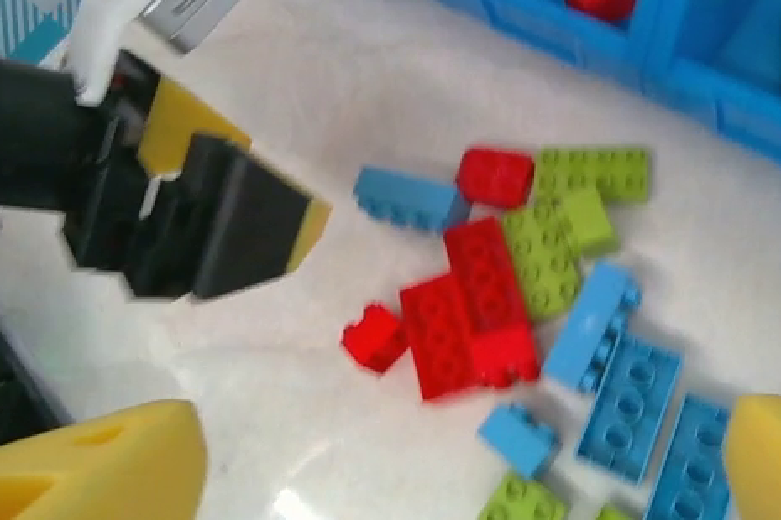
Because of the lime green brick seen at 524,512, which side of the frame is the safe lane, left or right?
left
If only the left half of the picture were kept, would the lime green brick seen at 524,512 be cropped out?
yes
